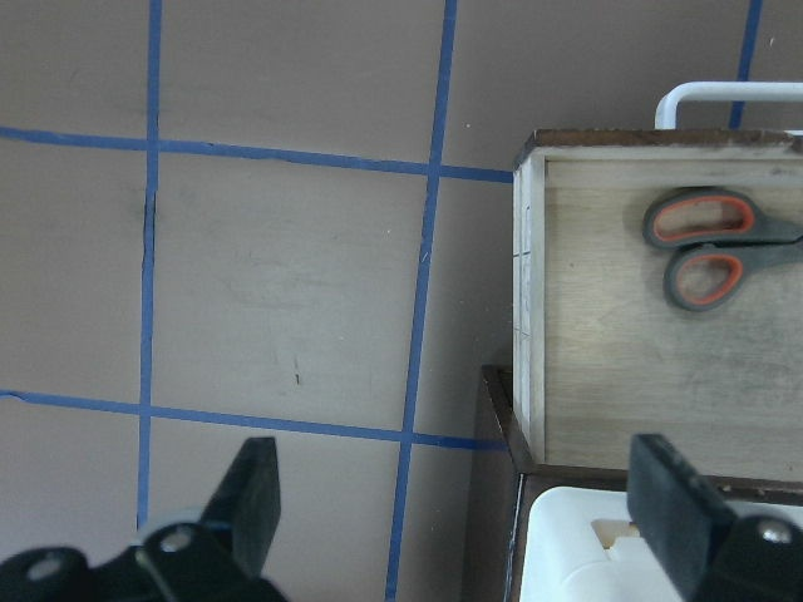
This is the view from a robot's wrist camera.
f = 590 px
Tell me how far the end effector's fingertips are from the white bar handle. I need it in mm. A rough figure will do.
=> 290 mm.
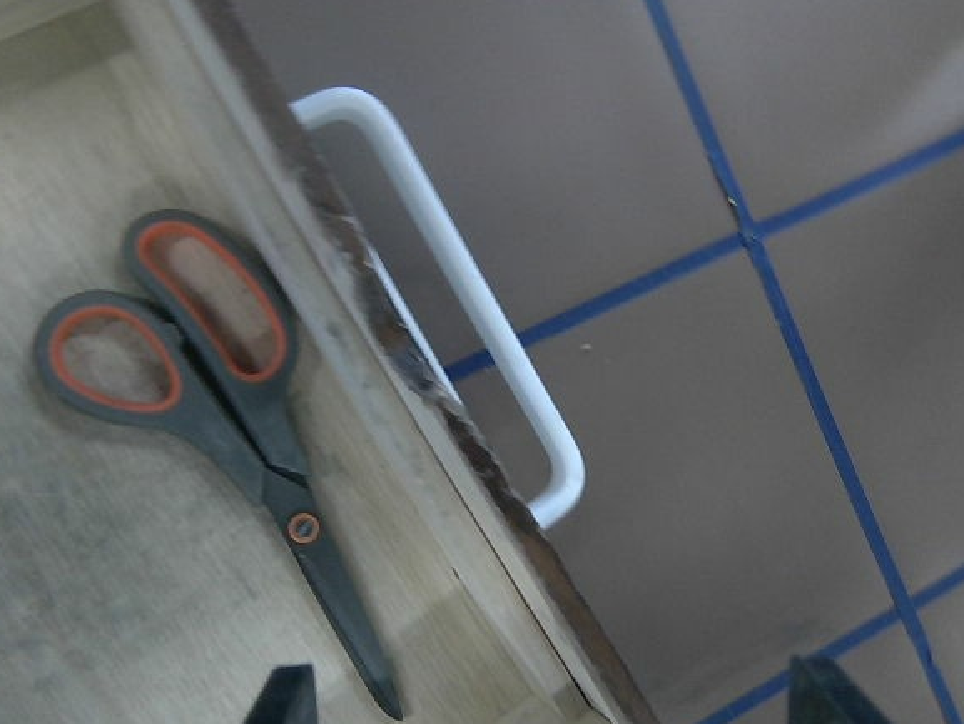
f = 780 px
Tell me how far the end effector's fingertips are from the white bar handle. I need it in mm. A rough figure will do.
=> 186 mm.
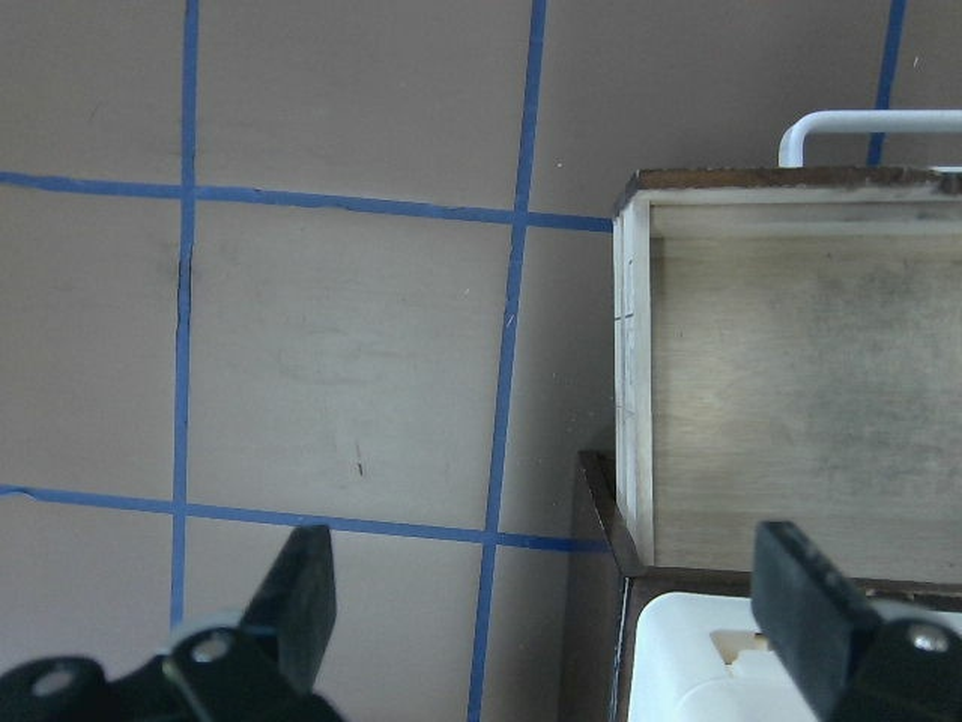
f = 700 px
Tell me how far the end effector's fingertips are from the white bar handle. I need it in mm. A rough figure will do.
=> 290 mm.
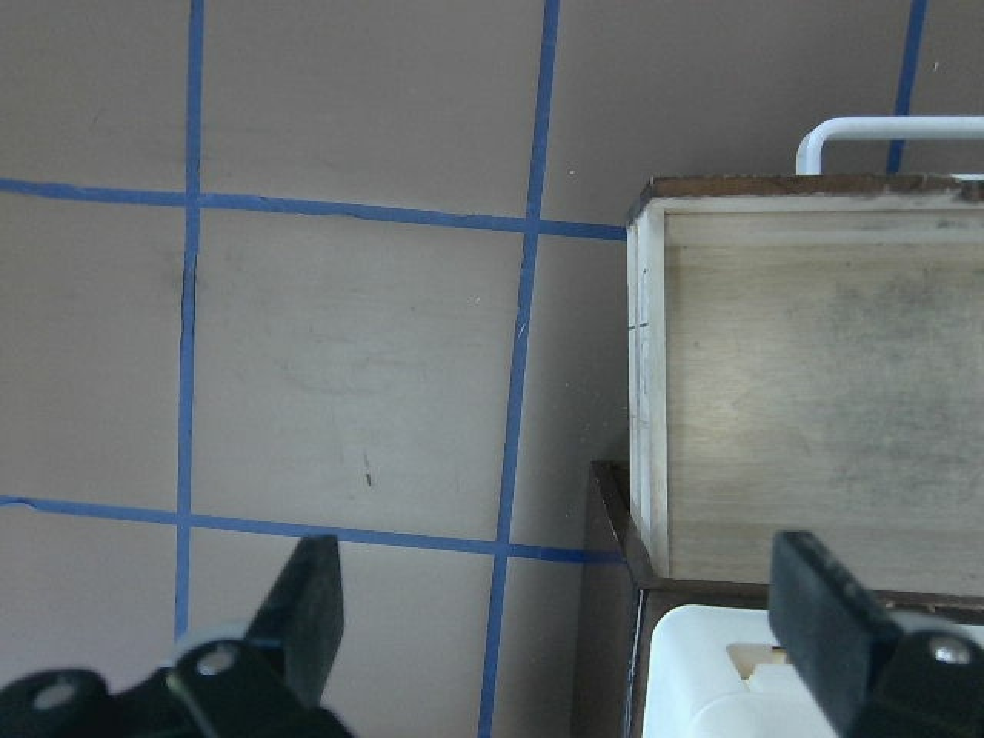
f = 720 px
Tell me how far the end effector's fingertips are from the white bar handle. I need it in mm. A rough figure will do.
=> 302 mm.
